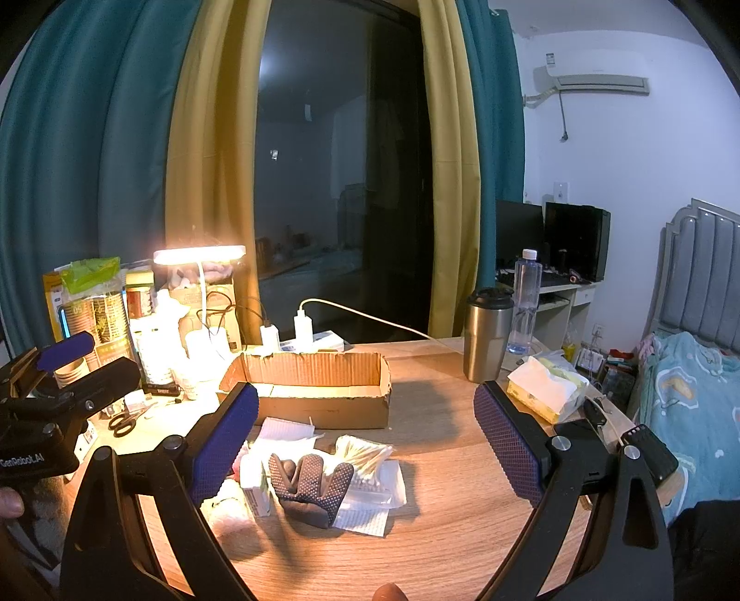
Distance of point 192,410 from the lens? I need it in mm. Return JSON.
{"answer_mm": 403}

Compare point 309,323 with point 537,130: which one is closer to the camera? Return JSON.
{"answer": "point 309,323"}

What is the direct line distance between point 504,154 and point 537,130? I need it in mm. Return JSON.
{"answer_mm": 727}

So how far is point 171,165 from point 323,499? I need it in mm. Return JSON.
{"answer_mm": 771}

If I'm looking through this camera, how far away is point 323,499? I need it in mm. Return JSON.
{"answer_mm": 247}

From this vantage point, how far off is point 504,154? I need it in mm. Return JSON.
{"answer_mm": 1322}

Taking point 171,165 as the reference, how far behind it is point 335,164 in depth? I need it in mm. Return JSON.
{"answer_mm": 489}

